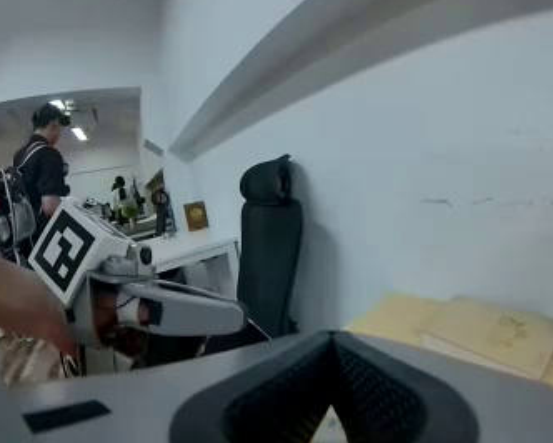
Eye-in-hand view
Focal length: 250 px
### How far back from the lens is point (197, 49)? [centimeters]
approximately 121 centimeters

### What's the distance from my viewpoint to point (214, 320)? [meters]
approximately 0.20 meters

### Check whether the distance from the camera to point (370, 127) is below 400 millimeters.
no

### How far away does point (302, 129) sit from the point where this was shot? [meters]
approximately 0.83 meters

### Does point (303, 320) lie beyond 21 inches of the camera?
yes

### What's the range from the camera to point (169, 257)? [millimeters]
approximately 1450 millimeters

